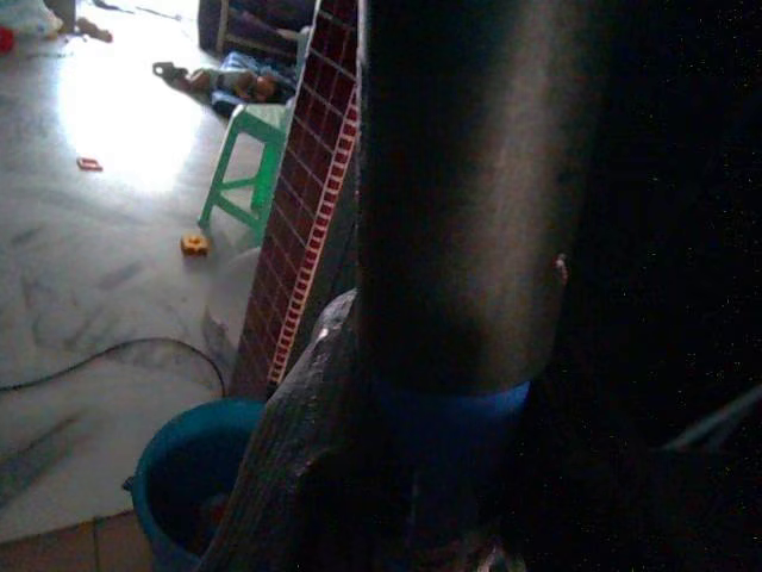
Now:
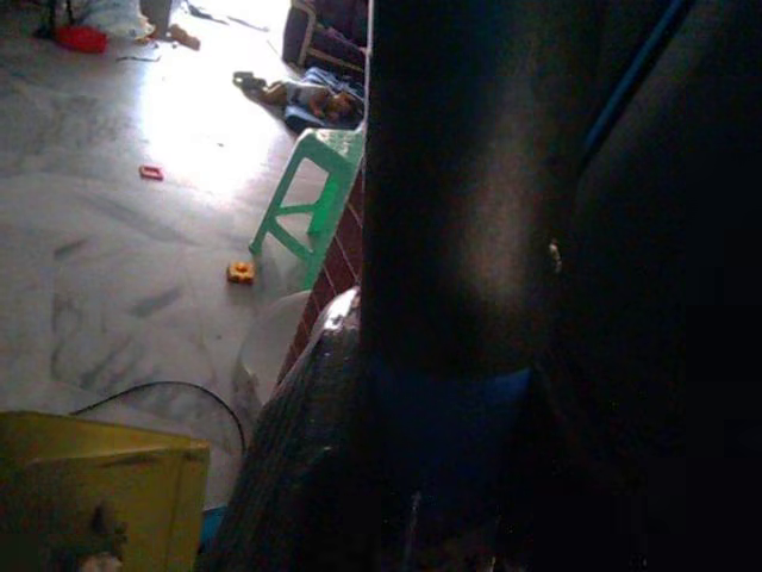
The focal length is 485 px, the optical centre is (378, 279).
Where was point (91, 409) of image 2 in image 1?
[78, 366]
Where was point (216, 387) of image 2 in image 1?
[189, 339]
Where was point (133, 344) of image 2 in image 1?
[106, 312]
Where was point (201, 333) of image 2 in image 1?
[167, 297]
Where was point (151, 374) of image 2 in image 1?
[128, 334]
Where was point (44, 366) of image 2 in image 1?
[27, 336]
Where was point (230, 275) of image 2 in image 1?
[185, 247]
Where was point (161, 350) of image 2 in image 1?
[132, 315]
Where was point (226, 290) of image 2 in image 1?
[183, 260]
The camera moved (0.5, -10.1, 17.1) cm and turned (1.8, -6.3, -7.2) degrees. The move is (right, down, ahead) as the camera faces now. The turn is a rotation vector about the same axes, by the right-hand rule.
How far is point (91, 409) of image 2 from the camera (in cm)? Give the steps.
Match in image 1: (78, 366)
Lens distortion: small
With the camera's turn undone = (78, 366) rotated by (-1.8, 6.3, 7.2) degrees = (137, 343)
Shift in y = 343 - 409 = -66 px
Pixels from centre = 343 - 279 = 64 px
Depth = (focal length * move down - pixels from centre * move ahead) / shift = (485 * (-10.1) - 64 * 17.1) / (-66) = (-4898.5 - 1094.4) / (-66) = -5992.9 / (-66) = 90.8 cm
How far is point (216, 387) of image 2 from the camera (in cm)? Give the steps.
Match in image 1: (189, 339)
Lens distortion: small
With the camera's turn undone = (189, 339) rotated by (-1.8, 6.3, 7.2) degrees = (241, 332)
Shift in y = 332 - 387 = -55 px
Pixels from centre = 332 - 279 = 53 px
Depth = (focal length * move down - pixels from centre * move ahead) / shift = (485 * (-10.1) - 53 * 17.1) / (-55) = (-4898.5 - 906.3) / (-55) = -5804.8 / (-55) = 105.5 cm
